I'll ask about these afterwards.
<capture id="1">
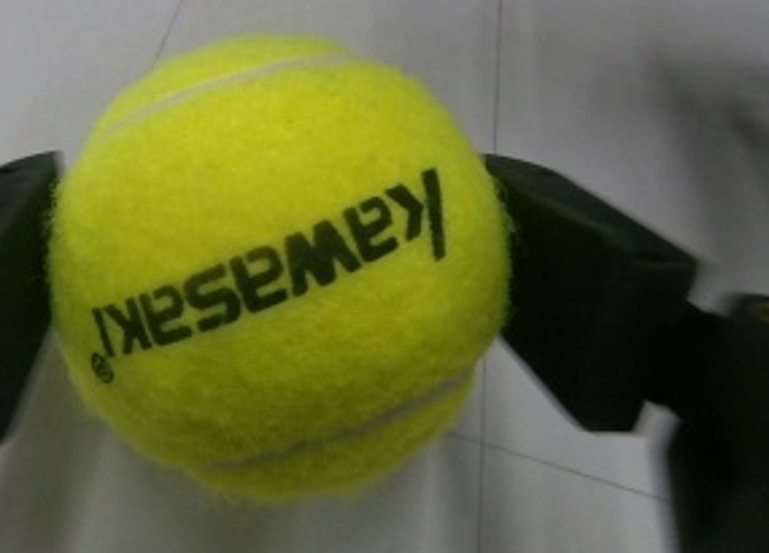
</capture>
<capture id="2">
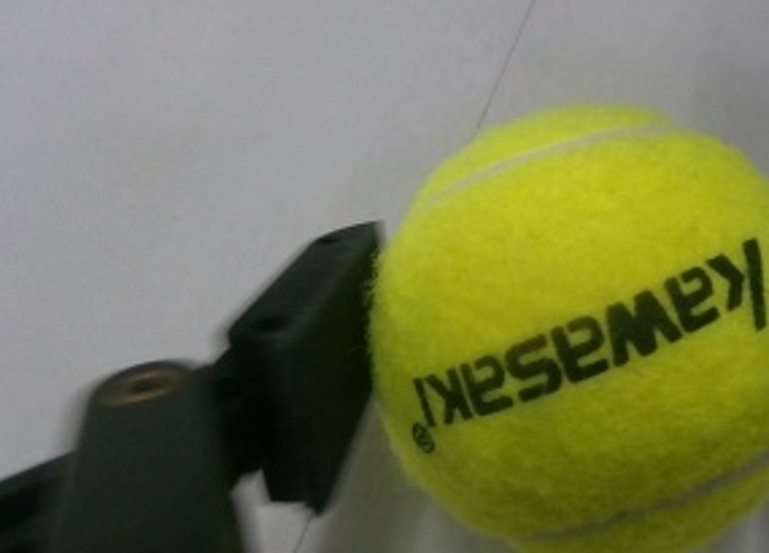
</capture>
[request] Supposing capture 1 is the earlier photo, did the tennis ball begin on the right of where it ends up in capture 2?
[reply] no
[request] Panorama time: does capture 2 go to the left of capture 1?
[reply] yes
